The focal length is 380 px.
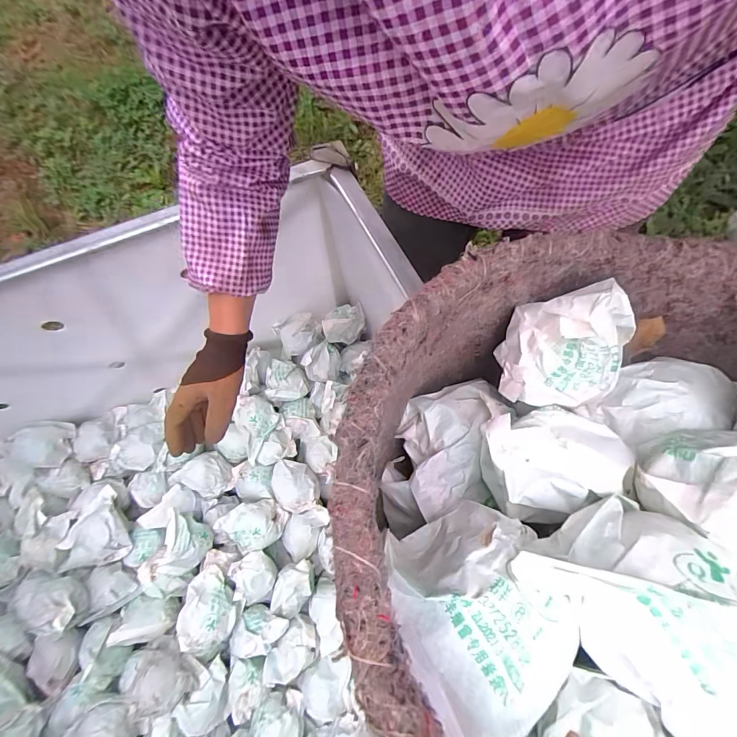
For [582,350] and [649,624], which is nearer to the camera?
[649,624]

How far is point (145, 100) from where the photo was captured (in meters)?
1.629

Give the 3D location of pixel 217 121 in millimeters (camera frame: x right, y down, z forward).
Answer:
(-139, -226, 344)

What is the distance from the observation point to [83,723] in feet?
2.150

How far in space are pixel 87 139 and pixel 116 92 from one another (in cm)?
28.4

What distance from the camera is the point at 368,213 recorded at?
1.721 feet

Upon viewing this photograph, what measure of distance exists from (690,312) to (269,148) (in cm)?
40.2

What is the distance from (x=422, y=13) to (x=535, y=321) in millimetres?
202

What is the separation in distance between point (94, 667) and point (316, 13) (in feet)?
3.290

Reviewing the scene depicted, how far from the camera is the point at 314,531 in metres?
0.793

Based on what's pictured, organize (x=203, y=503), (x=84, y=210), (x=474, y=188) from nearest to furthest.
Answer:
1. (x=474, y=188)
2. (x=203, y=503)
3. (x=84, y=210)

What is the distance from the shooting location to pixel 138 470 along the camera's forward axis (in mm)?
853

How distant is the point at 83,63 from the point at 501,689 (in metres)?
2.647

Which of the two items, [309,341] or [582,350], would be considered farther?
[309,341]

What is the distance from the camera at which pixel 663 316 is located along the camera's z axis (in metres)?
0.294

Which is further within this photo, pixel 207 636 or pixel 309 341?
pixel 309 341

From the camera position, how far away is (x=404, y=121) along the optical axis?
0.228 m

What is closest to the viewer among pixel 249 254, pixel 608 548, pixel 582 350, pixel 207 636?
pixel 608 548

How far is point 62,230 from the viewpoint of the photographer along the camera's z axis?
138.2cm

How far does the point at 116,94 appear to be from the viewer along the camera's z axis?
64.84 inches

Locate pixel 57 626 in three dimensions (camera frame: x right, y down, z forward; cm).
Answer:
(-56.9, 47.2, 68.0)

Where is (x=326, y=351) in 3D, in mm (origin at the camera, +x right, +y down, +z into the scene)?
(-96, -39, 853)

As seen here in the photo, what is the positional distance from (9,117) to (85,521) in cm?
194.4
